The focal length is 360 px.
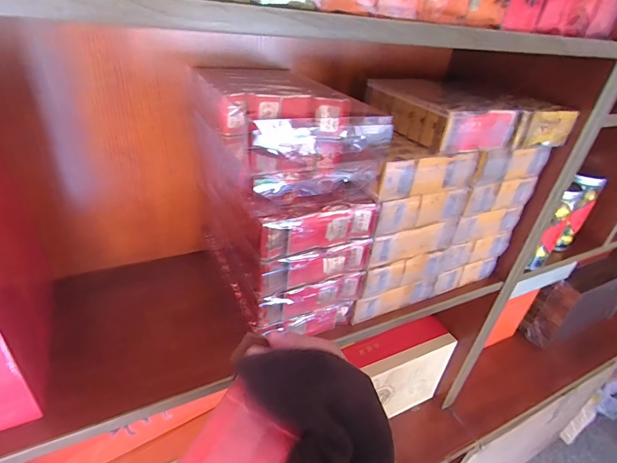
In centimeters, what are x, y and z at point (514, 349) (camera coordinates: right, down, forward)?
(71.6, 41.0, 125.3)

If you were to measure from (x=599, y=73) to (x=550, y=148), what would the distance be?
0.401 feet

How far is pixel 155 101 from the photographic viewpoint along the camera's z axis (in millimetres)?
541

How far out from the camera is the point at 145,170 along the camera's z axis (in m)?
0.583

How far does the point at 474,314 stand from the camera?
81.4 centimetres

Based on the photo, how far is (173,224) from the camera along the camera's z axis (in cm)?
65.0

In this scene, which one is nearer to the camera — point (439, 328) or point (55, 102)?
point (55, 102)

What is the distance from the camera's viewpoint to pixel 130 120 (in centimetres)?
53.7

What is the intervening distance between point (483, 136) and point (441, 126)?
81mm

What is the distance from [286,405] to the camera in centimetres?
22.0

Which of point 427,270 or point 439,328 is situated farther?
point 439,328

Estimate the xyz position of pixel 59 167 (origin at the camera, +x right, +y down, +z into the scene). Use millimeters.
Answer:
(-374, -96, 543)

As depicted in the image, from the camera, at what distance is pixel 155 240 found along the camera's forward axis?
655 mm

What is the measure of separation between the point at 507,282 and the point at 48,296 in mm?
820

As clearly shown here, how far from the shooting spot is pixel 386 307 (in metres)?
0.596

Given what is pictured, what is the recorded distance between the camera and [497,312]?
0.812 m

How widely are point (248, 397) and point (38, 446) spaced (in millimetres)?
363

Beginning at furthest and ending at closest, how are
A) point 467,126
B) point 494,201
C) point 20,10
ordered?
point 494,201, point 467,126, point 20,10

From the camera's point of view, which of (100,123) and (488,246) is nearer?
(100,123)

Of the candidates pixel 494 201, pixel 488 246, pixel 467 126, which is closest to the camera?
pixel 467 126

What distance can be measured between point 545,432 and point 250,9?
159.0 centimetres

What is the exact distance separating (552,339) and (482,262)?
750mm

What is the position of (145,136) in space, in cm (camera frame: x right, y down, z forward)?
(-25.1, -14.7, 55.5)
